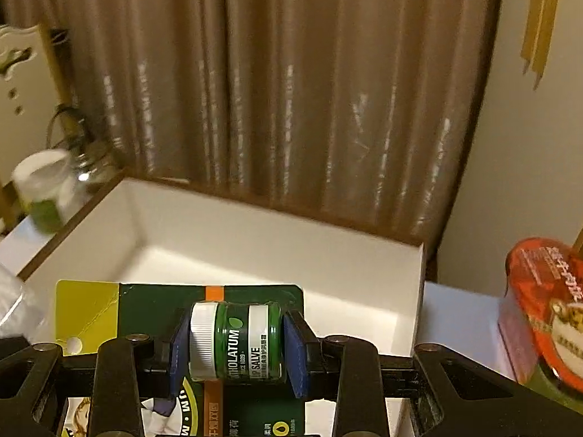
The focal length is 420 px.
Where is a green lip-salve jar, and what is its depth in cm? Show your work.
Pixel: (237, 341)
Edge pixels: (235, 303), (235, 382)
Span in pixels = 382 - 303 = 79 px
Real span ~ 2.7 cm
Depth = focal length * real span / span in pixels = 420 * 2.7 / 79 = 14.4 cm
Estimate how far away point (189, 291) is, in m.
0.162
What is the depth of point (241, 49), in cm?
126.2
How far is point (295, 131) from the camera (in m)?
1.400
